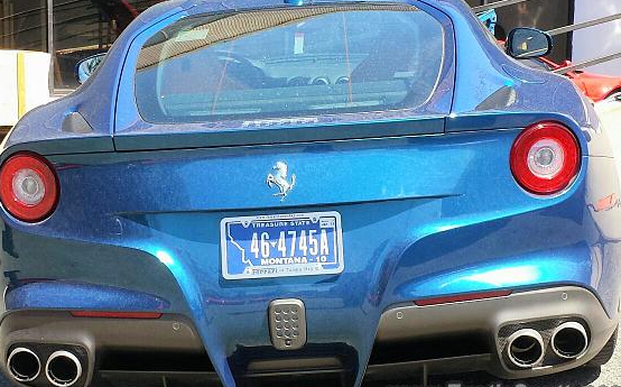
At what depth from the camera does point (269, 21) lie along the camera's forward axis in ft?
11.1

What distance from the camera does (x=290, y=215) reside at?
252 centimetres

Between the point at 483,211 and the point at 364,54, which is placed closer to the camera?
the point at 483,211

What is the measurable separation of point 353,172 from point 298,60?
79 centimetres

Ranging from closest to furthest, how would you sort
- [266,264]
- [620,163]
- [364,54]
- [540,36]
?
[266,264]
[364,54]
[540,36]
[620,163]

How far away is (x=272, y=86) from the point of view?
3035 millimetres

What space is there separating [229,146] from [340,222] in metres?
0.40

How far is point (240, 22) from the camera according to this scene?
11.2 ft

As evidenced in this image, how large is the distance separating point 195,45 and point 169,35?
13cm

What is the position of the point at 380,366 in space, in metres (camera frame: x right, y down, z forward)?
(0.21, 0.52, 2.61)

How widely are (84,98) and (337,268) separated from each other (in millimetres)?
1147

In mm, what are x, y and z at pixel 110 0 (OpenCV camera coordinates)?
(-3434, -3309, 14950)

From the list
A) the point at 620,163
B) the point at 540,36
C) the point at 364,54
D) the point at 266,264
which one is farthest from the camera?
the point at 620,163

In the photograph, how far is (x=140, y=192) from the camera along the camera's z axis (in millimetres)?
2577

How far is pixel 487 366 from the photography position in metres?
2.66

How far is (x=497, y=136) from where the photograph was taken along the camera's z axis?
8.50ft

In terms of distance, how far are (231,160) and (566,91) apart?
3.82 ft

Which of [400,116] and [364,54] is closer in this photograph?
[400,116]

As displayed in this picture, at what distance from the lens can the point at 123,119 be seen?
274cm

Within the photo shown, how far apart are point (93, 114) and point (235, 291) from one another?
31.1 inches

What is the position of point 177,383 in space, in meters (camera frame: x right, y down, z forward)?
(-0.41, 0.58, 2.68)

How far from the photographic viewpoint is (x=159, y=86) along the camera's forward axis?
9.96 ft
